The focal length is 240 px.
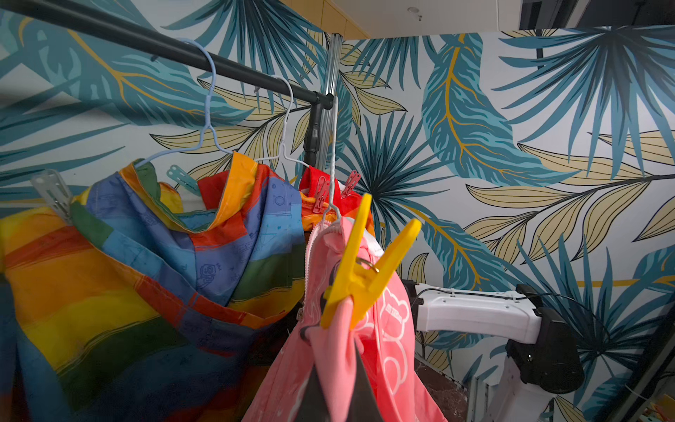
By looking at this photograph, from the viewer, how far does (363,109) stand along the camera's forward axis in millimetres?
847

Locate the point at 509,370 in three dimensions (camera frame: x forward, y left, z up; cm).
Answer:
(42.3, -31.0, -26.9)

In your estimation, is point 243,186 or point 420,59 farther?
point 420,59

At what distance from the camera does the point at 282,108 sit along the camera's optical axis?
2.549 feet

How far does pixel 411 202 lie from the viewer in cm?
80.1

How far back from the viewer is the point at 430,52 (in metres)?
0.695

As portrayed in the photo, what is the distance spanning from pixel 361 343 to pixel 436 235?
0.755 metres

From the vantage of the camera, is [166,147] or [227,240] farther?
[166,147]

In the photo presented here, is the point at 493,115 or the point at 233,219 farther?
the point at 493,115

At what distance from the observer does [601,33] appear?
1.662 feet

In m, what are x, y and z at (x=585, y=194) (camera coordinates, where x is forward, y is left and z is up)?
(0.566, -0.597, 0.035)

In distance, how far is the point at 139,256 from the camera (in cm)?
25.4

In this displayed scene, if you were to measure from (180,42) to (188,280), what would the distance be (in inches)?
9.56

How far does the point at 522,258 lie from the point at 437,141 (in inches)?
15.27

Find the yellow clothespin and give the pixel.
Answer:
(365, 266)

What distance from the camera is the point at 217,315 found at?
0.945 feet

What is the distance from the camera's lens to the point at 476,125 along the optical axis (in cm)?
66.0

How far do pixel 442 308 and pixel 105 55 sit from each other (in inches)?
28.07
